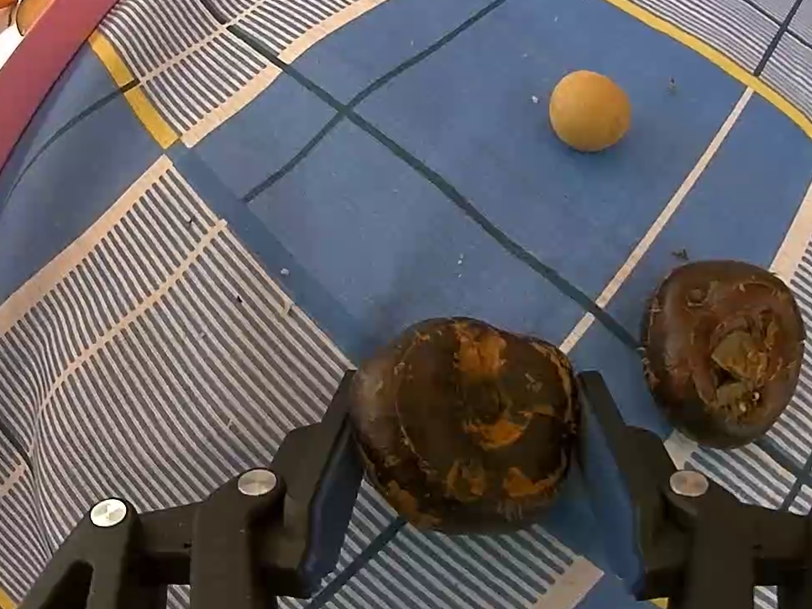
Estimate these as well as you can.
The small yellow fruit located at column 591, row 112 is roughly 0.024 m across.
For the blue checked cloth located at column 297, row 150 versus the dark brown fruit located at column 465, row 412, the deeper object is the blue checked cloth.
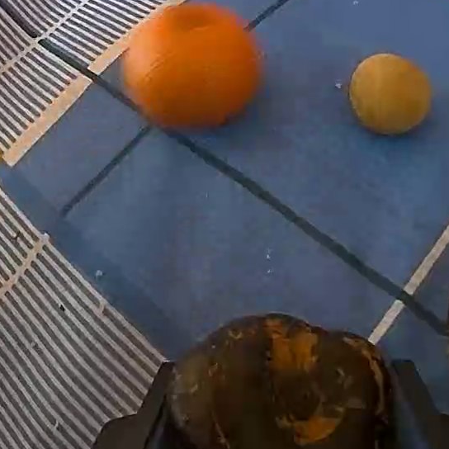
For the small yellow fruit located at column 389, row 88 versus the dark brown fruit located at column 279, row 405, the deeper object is the small yellow fruit.
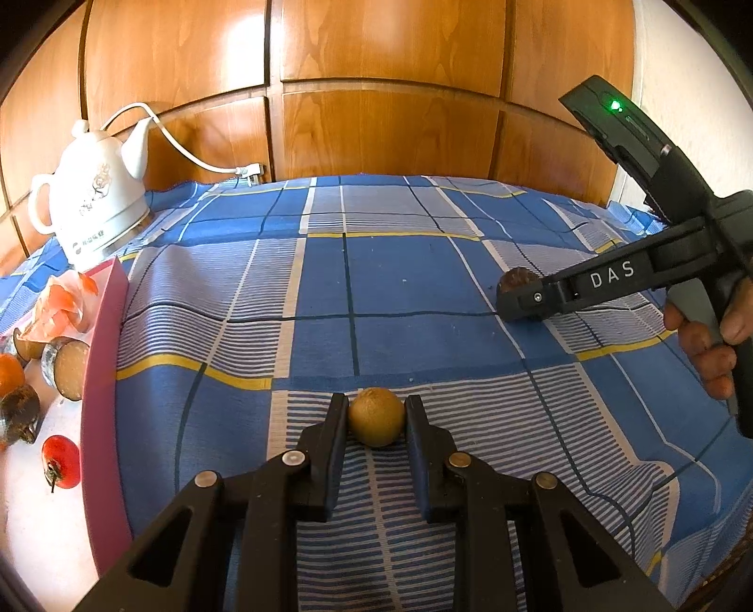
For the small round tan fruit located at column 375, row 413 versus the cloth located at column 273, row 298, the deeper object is the cloth.
